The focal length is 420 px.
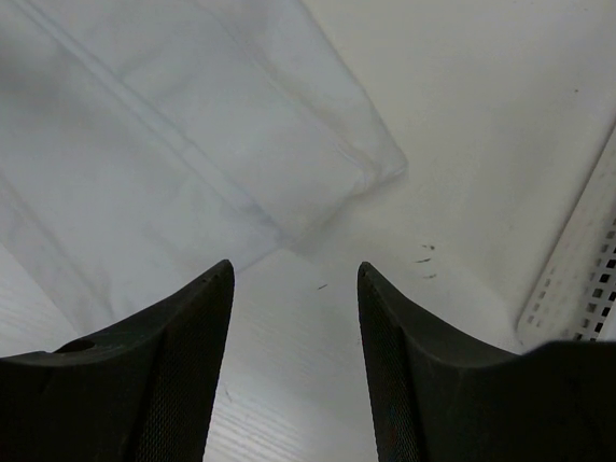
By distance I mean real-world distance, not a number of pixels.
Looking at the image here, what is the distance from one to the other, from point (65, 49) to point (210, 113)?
90mm

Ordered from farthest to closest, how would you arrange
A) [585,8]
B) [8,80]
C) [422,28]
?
[585,8], [422,28], [8,80]

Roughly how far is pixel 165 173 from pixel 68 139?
58 millimetres

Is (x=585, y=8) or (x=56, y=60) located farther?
(x=585, y=8)

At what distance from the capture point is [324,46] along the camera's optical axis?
28.0cm

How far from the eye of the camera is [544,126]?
1.084 ft

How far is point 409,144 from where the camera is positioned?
0.30 meters

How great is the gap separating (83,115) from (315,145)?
14.4 centimetres

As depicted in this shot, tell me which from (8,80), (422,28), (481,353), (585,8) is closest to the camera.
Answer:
(481,353)

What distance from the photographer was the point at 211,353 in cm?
11.7

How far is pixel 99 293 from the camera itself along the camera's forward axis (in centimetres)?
26.5

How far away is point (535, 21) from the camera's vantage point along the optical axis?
12.51 inches

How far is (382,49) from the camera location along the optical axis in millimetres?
290

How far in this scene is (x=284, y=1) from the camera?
0.27 meters

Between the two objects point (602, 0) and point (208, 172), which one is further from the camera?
point (602, 0)

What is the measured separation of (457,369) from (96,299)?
0.27 m

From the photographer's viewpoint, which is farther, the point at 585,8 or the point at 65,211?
the point at 585,8

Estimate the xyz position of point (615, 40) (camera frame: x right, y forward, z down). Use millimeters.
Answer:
(254, 338, -158)

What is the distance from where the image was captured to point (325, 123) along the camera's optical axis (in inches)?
11.29

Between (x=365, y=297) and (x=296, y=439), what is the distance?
0.23m

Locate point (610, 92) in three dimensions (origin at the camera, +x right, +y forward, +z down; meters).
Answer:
(0.252, 0.343, -0.116)

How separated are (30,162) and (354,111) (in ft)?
0.67

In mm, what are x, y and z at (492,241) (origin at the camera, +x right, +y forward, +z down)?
(146, 331, 8)
